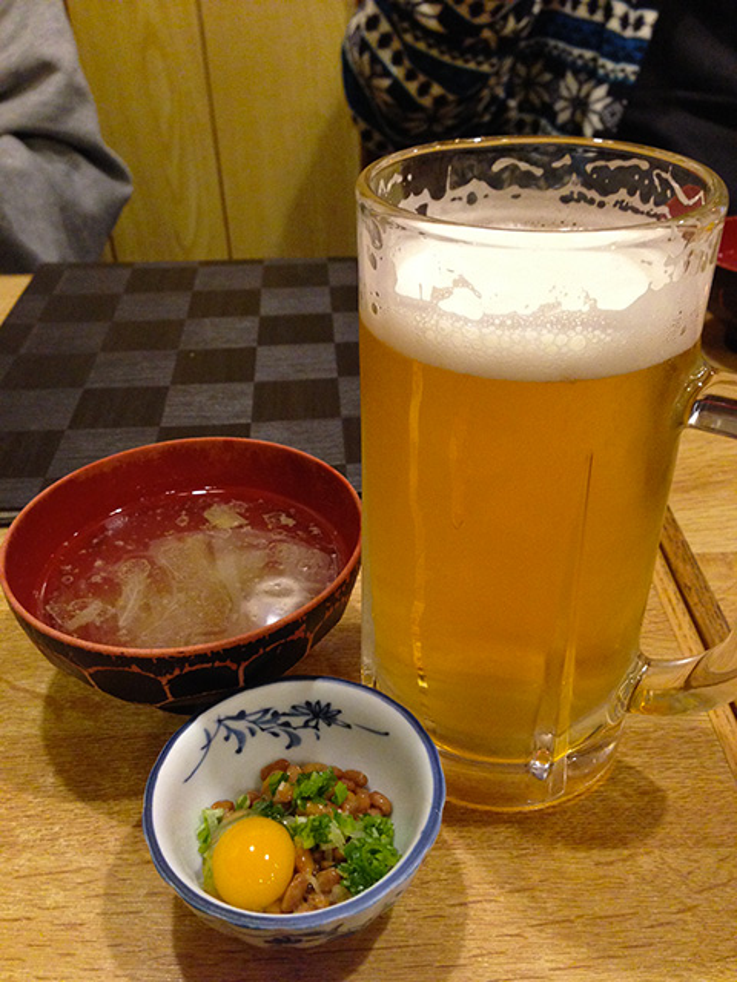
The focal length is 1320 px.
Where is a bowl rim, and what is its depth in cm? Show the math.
Location: (327, 912)
Opposite edges: (158, 872), (444, 783)
Span in pixels = sqrt((444 - 158)**2 + (872 - 783)**2) = 300 px
Actual span ~ 8.2 cm
Depth = focal length * actual span / span in pixels = 1320 * 8.2 / 300 = 36.1 cm
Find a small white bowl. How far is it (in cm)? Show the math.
Location: (294, 738)
Opposite edges: (143, 827), (438, 757)
Span in pixels = sqrt((438 - 143)**2 + (827 - 757)**2) = 303 px
Actual span ~ 9.5 cm
Depth = focal length * actual span / span in pixels = 1320 * 9.5 / 303 = 41.4 cm
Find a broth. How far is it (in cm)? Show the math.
Location: (189, 571)
Opposite edges: (39, 596), (337, 543)
Span in pixels = sqrt((337 - 39)**2 + (596 - 543)**2) = 303 px
Actual span ~ 11.0 cm
Depth = focal length * actual span / span in pixels = 1320 * 11.0 / 303 = 47.9 cm
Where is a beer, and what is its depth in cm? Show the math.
Location: (524, 442)
Opposite edges: (496, 806), (542, 143)
Span in pixels = sqrt((542 - 496)**2 + (806 - 143)**2) = 665 px
Actual span ~ 20.2 cm
Depth = focal length * actual span / span in pixels = 1320 * 20.2 / 665 = 40.1 cm
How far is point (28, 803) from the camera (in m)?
0.433
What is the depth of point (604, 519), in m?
0.399
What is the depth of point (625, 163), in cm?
42.2
